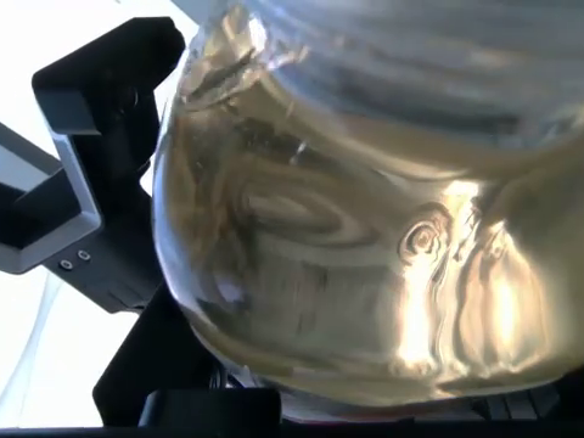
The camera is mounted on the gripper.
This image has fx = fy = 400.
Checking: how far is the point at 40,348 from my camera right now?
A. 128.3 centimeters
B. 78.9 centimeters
B.
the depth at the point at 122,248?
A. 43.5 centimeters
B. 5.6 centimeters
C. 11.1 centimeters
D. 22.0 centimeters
D.
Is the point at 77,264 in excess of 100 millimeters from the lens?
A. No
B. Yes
B.
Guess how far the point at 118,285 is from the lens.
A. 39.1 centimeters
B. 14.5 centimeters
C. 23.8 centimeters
C.
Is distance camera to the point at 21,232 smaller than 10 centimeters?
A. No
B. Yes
A.
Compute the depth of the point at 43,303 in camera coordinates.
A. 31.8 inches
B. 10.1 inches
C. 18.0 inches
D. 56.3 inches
A.
